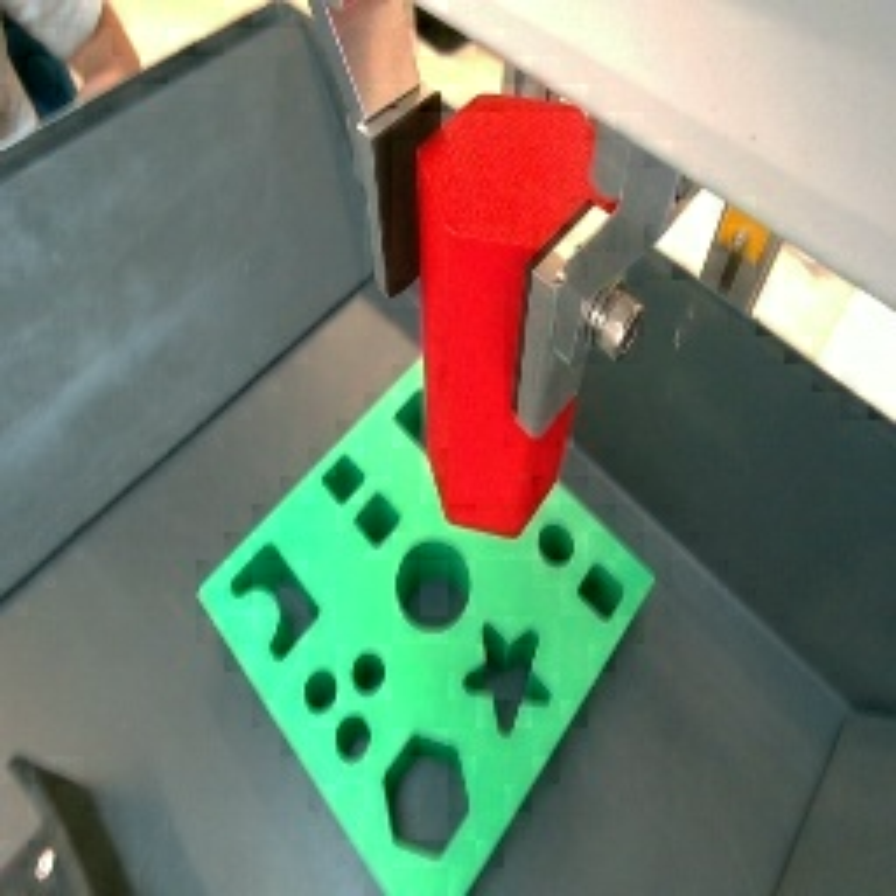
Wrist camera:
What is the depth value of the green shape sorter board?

about 14.2 in

